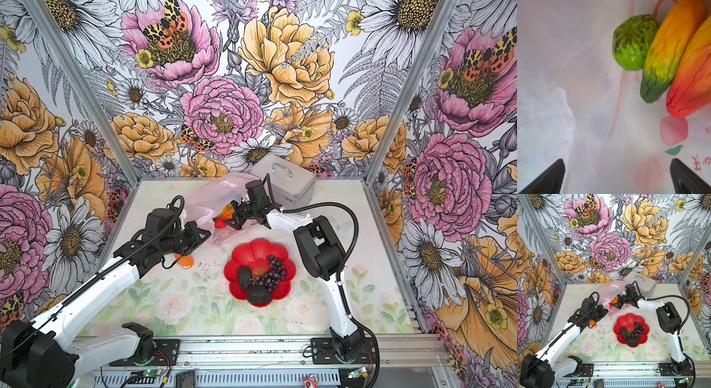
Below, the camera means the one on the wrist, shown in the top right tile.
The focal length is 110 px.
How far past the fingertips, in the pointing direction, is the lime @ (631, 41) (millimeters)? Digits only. 92
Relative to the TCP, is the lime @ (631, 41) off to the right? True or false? true
